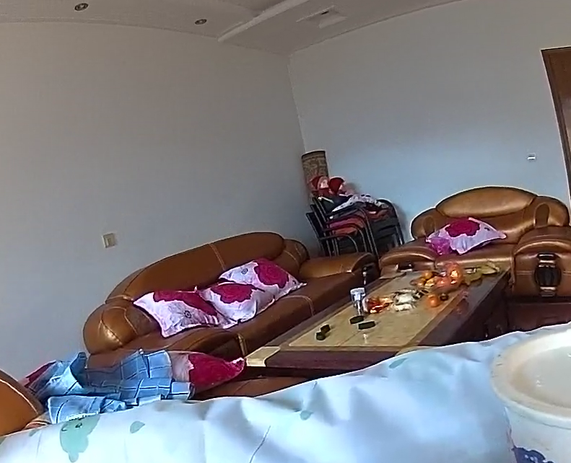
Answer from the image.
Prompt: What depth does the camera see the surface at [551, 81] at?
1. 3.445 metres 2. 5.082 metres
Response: 1. 3.445 metres

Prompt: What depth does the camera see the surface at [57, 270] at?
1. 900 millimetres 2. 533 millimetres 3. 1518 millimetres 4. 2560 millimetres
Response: 4. 2560 millimetres

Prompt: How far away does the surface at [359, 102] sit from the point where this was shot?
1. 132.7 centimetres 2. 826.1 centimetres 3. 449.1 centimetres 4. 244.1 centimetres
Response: 3. 449.1 centimetres

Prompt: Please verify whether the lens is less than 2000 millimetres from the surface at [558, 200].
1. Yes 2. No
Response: 2. No

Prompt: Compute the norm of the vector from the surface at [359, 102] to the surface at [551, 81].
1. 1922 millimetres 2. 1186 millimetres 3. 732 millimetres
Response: 1. 1922 millimetres

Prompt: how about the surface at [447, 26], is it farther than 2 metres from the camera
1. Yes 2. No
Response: 1. Yes

